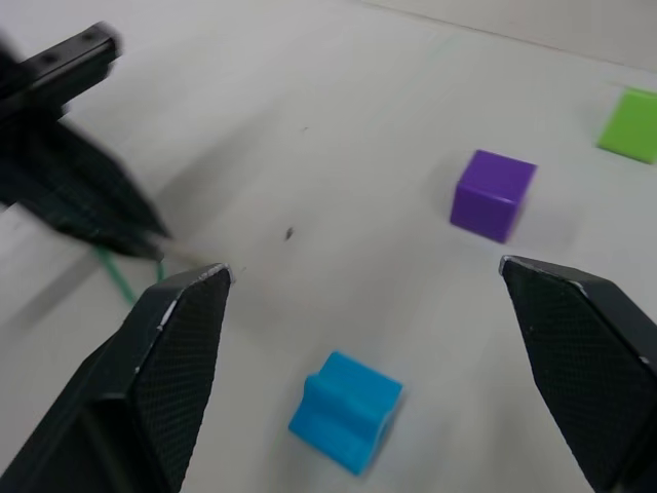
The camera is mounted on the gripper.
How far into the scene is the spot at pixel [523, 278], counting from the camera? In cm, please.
approx. 9.3cm
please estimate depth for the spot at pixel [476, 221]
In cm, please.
approx. 19.1cm
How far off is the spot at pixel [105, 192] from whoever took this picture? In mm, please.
approx. 153mm
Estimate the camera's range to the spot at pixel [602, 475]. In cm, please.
approx. 6.7cm
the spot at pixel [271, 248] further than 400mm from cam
no
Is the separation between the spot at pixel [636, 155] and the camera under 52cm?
yes
